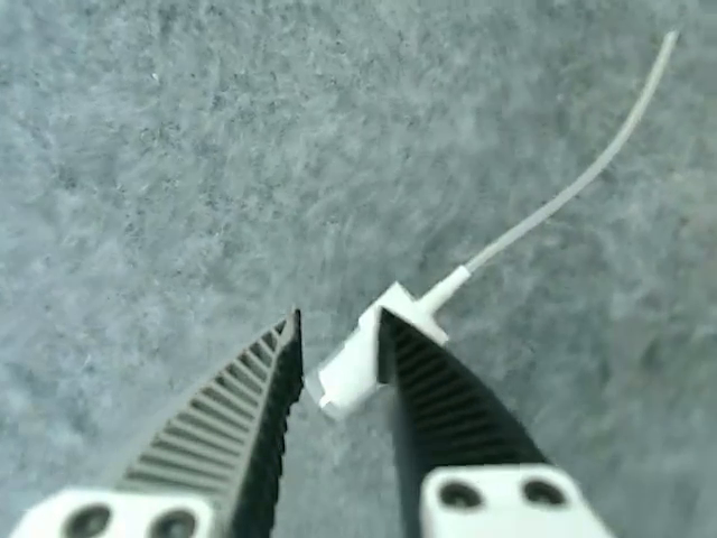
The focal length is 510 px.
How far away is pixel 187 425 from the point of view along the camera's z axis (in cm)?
9.4

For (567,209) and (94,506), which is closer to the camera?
(94,506)

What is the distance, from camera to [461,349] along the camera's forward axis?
15.3 centimetres

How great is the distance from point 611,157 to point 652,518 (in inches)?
4.85

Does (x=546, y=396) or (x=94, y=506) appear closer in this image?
(x=94, y=506)

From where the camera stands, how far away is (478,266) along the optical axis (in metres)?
0.148

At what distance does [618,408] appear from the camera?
0.527ft

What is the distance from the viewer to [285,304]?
0.149 m

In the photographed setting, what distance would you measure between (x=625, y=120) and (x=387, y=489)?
5.15 inches

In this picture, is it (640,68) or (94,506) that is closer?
(94,506)

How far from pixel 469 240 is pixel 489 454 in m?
0.071

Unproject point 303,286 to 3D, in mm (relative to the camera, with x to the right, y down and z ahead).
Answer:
(-14, 6, 148)

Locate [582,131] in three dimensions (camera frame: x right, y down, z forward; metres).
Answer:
(0.063, -0.037, 0.139)

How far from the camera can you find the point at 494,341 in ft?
0.503

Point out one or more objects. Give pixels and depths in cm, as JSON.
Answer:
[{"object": "long thin tube", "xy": [583, 179], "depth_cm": 14.2}]

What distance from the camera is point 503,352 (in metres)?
0.154

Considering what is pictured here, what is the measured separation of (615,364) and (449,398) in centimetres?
8.2

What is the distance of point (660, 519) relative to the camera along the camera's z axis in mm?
172
